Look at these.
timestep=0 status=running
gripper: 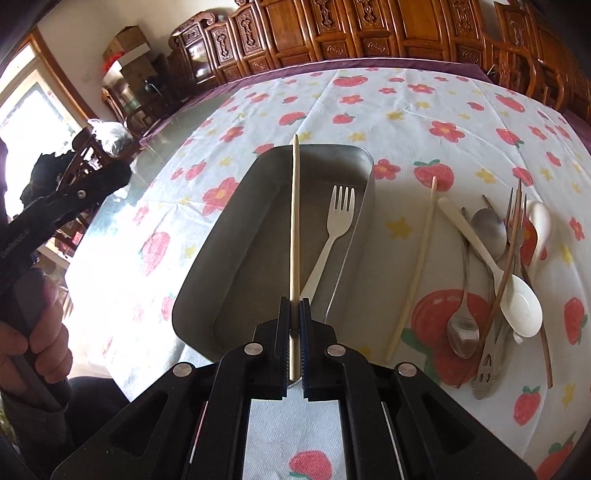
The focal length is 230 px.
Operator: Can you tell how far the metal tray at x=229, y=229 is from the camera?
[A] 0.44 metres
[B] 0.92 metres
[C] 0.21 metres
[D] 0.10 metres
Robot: [C]
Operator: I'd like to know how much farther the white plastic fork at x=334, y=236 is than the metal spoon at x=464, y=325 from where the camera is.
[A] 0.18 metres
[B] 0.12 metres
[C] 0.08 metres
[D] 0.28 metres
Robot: [C]
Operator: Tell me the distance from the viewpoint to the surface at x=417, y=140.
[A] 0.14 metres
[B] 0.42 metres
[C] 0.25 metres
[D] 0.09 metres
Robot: [C]
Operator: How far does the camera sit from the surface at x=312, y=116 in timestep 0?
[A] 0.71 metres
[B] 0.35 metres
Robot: [B]
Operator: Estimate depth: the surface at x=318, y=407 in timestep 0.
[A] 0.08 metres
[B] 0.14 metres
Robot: [B]
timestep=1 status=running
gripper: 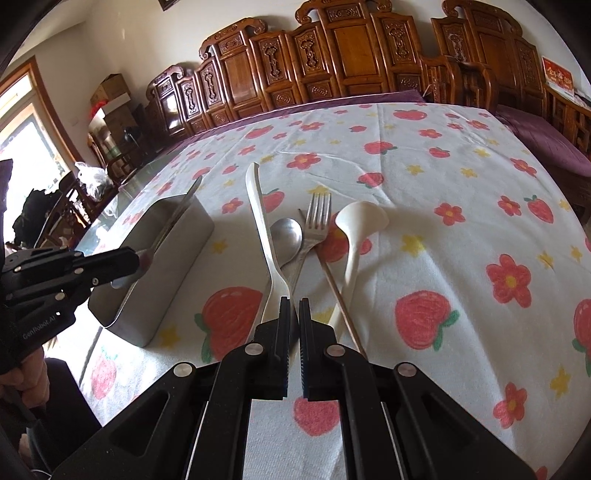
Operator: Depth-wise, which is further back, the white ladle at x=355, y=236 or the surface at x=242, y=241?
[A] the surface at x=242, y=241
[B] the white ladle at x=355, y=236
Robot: [A]
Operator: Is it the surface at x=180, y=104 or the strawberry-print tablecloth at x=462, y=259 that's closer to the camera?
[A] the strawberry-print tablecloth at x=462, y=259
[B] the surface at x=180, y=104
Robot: [A]
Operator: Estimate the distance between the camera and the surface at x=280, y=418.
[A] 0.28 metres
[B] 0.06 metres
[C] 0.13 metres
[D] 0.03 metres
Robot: [C]
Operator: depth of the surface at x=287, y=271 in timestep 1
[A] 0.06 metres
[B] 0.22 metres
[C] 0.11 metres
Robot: [B]
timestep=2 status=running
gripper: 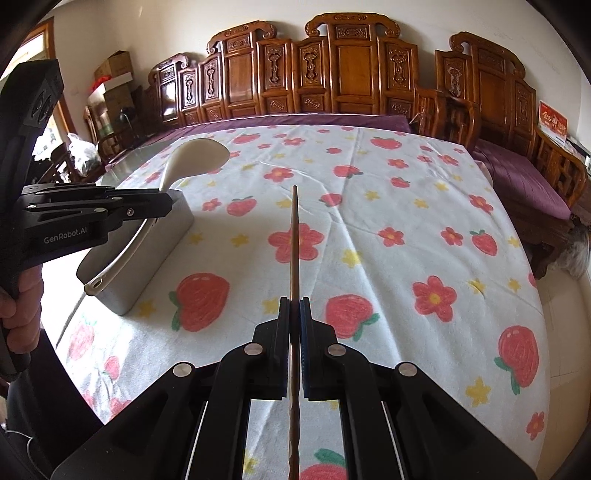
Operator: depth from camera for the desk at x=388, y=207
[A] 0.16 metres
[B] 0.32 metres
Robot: [B]
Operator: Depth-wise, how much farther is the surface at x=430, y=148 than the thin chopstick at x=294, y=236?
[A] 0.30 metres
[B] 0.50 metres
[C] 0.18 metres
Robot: [A]
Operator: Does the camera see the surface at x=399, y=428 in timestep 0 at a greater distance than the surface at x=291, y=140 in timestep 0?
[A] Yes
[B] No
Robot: [B]
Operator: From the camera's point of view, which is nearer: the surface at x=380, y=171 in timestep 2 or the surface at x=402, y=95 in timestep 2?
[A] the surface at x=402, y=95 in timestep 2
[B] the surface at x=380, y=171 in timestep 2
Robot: [B]
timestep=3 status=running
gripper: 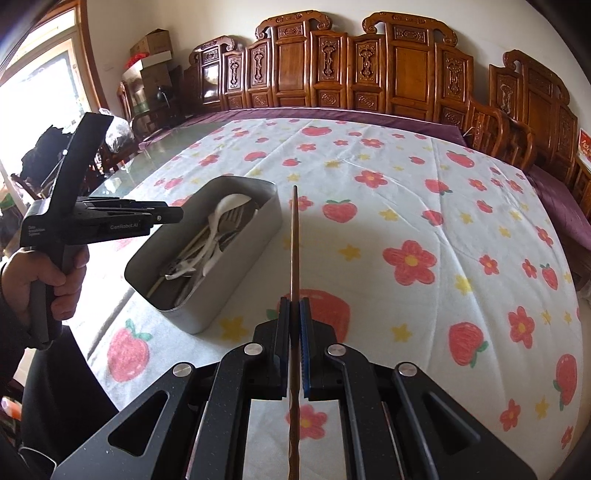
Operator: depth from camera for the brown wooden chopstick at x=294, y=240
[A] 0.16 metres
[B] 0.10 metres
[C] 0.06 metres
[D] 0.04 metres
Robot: [A]
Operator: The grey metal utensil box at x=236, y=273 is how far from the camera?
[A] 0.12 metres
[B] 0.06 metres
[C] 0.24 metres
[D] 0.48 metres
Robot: [C]
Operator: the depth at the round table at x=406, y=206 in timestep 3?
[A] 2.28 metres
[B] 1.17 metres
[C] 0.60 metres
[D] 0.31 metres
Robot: [D]
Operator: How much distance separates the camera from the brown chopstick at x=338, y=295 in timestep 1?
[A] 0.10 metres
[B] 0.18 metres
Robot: [B]
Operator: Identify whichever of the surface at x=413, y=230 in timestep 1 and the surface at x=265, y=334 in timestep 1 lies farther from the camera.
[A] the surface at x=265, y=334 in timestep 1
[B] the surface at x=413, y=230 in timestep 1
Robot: [B]
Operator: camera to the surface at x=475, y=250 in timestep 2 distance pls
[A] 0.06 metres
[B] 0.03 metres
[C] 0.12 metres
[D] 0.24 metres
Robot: [D]
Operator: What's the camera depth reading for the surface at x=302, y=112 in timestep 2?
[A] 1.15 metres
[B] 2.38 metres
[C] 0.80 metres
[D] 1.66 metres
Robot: [A]
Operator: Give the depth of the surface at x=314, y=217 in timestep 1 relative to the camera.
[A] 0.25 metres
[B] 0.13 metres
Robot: [A]
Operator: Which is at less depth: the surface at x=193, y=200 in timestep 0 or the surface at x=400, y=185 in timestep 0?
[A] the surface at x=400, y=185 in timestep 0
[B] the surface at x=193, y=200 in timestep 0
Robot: [A]
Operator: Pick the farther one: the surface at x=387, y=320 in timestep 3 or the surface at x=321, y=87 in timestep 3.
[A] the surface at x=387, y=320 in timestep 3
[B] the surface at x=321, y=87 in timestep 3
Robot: [B]
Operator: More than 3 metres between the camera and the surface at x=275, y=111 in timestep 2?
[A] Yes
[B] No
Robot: [B]
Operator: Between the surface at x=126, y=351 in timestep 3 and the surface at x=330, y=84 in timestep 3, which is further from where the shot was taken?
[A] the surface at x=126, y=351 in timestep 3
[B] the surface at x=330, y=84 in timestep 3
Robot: [B]
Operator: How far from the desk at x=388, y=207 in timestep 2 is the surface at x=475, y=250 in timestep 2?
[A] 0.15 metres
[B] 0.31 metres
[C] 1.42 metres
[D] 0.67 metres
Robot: [A]
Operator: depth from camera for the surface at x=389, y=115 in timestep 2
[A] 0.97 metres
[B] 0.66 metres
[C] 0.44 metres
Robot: [A]
